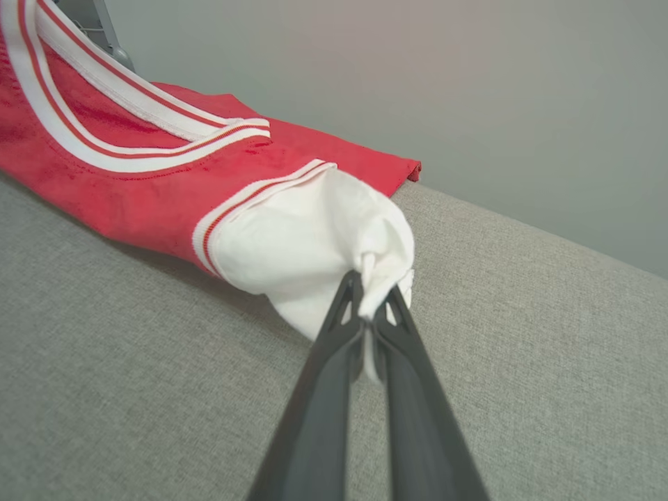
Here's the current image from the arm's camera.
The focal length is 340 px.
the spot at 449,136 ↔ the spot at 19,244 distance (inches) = 19.1
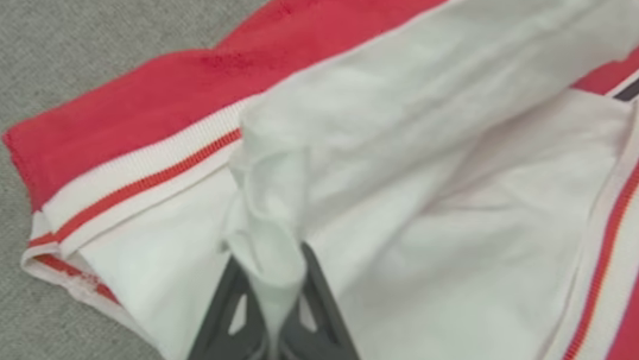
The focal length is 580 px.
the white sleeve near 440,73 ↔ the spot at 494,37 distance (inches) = 0.7
